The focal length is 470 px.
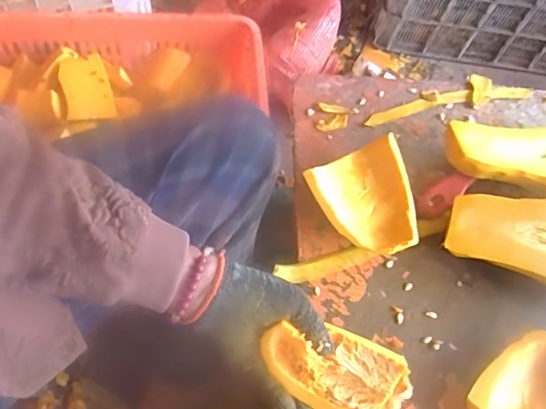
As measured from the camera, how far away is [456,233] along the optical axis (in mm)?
558

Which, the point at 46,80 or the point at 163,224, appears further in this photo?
the point at 46,80

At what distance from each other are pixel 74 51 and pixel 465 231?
24.61 inches

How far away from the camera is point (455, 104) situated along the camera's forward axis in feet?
2.31

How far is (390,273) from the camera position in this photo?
0.55m

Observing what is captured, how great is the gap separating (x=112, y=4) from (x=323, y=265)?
0.55 meters

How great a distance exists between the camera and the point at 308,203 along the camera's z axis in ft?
1.89

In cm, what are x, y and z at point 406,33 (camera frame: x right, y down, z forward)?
(30.0, -38.8, 115.5)

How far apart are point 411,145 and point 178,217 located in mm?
368

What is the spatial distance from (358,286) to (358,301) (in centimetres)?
1.9

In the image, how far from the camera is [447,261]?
0.57 m

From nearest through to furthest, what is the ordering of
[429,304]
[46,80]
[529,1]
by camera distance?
[429,304], [46,80], [529,1]

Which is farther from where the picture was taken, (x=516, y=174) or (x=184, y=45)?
(x=184, y=45)

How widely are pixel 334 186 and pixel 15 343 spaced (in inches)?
14.84

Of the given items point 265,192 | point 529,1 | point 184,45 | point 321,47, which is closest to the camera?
point 265,192

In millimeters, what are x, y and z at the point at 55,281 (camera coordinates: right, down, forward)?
(-166, 59, 339)

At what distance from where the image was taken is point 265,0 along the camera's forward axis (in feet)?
3.35

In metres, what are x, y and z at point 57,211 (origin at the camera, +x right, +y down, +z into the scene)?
(-0.157, 0.005, 0.325)

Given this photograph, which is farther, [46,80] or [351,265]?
[46,80]

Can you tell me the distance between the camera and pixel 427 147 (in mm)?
653

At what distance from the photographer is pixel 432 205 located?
0.60 m

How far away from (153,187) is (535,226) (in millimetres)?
415

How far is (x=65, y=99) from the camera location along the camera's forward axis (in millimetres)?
692
